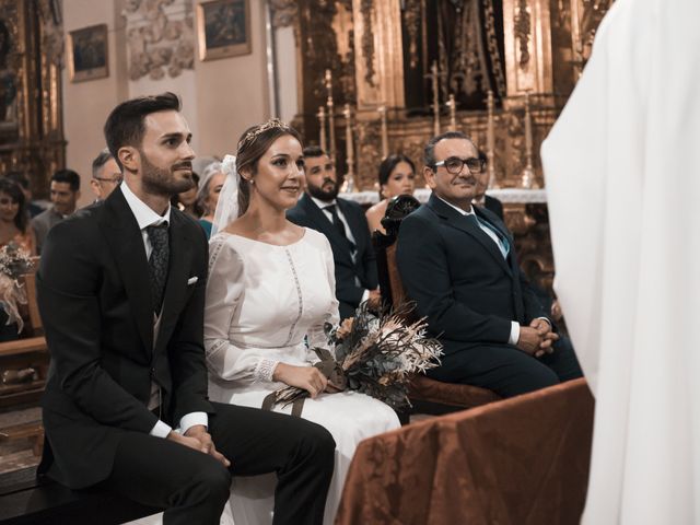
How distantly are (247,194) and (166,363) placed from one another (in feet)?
3.08

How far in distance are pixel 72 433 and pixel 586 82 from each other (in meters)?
2.02

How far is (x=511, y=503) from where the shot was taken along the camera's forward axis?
6.46ft

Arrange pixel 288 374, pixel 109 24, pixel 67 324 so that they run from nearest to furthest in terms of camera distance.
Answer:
pixel 67 324 < pixel 288 374 < pixel 109 24

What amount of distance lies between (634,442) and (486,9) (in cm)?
998

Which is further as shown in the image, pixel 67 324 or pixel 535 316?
pixel 535 316

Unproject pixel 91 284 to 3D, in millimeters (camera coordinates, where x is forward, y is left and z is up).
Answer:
(3039, 770, -67)

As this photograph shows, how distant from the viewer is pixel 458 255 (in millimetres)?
4465

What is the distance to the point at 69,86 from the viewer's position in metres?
15.2

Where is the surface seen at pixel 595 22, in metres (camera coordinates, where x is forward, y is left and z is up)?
(9.90, -2.38, 2.33)

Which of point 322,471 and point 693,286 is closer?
point 693,286

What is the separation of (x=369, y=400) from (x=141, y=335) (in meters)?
0.88

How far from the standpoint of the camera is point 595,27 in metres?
9.86

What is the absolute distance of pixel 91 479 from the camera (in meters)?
2.98

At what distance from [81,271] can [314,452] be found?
0.90 meters

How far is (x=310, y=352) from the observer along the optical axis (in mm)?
3873

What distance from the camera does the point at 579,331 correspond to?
168 cm

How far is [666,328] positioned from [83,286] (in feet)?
6.43

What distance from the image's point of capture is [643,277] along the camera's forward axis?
1.53m

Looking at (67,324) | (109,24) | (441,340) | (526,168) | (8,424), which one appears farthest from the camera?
(109,24)

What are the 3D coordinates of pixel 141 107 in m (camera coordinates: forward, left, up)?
(3.27, 0.67, 0.50)

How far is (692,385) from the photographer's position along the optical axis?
1.49 meters

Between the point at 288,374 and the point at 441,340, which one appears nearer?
the point at 288,374
